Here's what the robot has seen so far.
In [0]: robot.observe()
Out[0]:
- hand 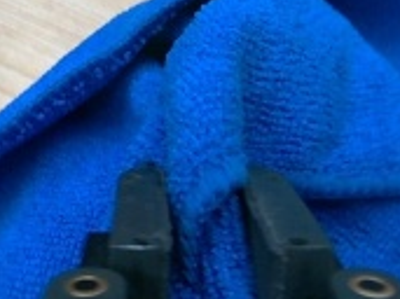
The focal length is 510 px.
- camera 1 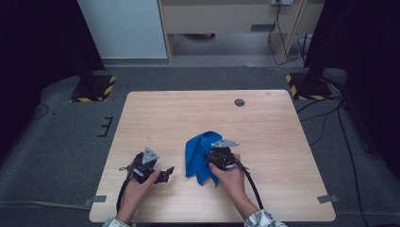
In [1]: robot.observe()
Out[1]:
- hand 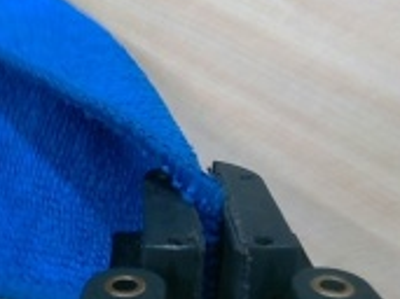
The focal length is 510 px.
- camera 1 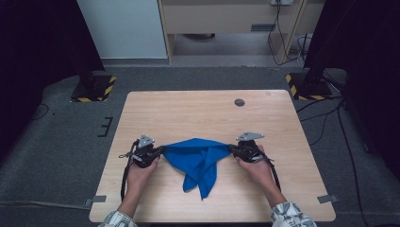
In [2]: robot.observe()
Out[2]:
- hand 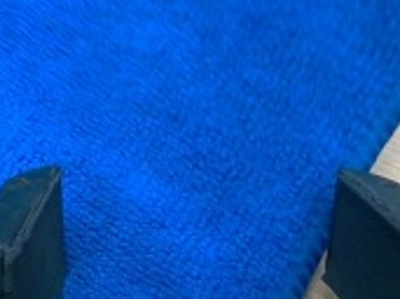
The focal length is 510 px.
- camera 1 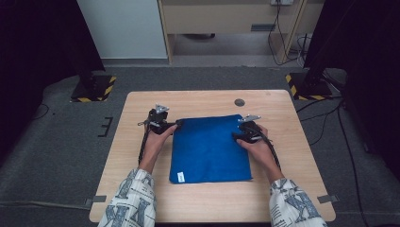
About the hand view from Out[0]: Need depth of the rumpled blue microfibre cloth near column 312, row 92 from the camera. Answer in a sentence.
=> The scene depth at the rumpled blue microfibre cloth near column 312, row 92 is 11.0 cm.
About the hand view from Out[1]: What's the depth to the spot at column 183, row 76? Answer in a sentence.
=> The range from the camera to the spot at column 183, row 76 is 17.0 cm.
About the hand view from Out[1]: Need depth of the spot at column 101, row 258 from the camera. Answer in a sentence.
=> The distance from the camera to the spot at column 101, row 258 is 11.1 cm.
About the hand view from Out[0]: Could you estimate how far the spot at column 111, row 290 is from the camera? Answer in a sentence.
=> Relative to the camera, the spot at column 111, row 290 sits at a depth of 6.6 cm.
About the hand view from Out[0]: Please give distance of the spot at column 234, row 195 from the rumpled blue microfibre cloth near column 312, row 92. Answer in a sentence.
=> The rumpled blue microfibre cloth near column 312, row 92 lies at a distance from the spot at column 234, row 195 of about 3.1 cm.
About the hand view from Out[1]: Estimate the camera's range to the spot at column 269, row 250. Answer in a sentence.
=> The distance from the camera to the spot at column 269, row 250 is 7.4 cm.
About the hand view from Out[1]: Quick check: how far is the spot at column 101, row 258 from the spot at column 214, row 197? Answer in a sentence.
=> From the spot at column 101, row 258 to the spot at column 214, row 197 it is 3.4 cm.
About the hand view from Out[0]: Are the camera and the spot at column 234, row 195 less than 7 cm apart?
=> nope
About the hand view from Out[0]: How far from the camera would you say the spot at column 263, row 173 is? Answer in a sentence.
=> The scene depth at the spot at column 263, row 173 is 9.7 cm.
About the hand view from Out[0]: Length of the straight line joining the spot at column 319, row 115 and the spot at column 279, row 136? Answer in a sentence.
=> The vector from the spot at column 319, row 115 to the spot at column 279, row 136 has a length of 1.0 cm.
